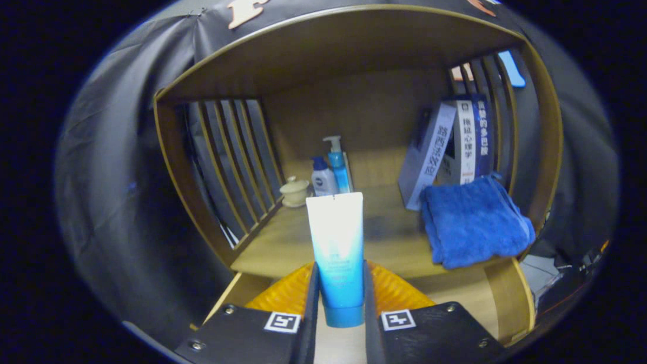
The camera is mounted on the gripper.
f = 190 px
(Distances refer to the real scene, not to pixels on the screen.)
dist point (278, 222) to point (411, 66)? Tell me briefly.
~22.1 inches
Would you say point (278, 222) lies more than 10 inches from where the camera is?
Yes
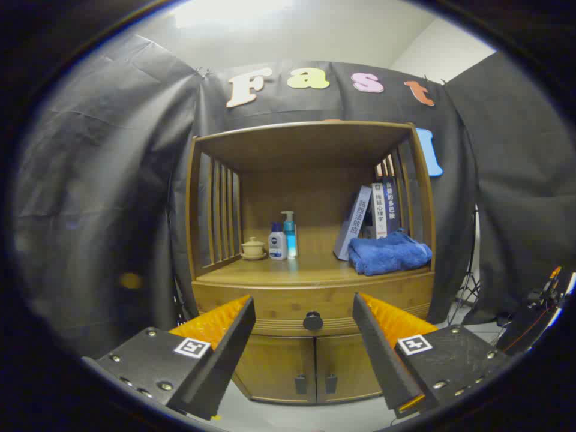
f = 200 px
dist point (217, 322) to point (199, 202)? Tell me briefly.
~32.6 inches
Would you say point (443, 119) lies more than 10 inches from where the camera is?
Yes
